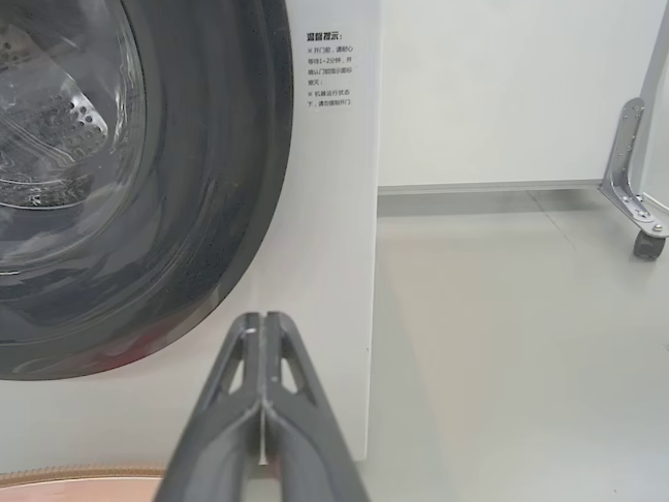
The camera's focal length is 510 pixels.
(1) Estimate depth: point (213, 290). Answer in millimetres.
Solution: Somewhere near 388mm.
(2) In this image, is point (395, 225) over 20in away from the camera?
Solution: Yes
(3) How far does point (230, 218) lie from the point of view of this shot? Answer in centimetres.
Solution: The camera is 36.5cm from point (230, 218).
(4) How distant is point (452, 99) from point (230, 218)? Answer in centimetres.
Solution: roughly 72.6cm
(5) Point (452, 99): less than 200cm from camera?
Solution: Yes
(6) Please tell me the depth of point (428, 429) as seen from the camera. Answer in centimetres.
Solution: 63.8cm, roughly.
